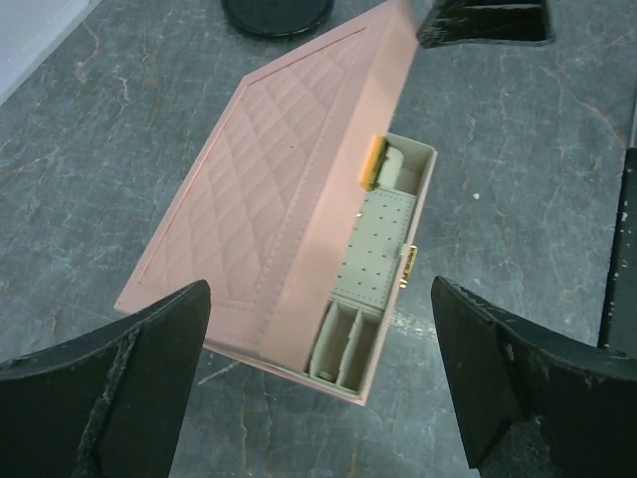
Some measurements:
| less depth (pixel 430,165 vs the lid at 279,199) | lid at 279,199 |
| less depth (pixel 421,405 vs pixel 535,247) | pixel 421,405 |
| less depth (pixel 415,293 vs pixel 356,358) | pixel 356,358 |
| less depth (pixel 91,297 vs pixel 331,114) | pixel 331,114 |
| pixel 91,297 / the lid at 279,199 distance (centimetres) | 27 |
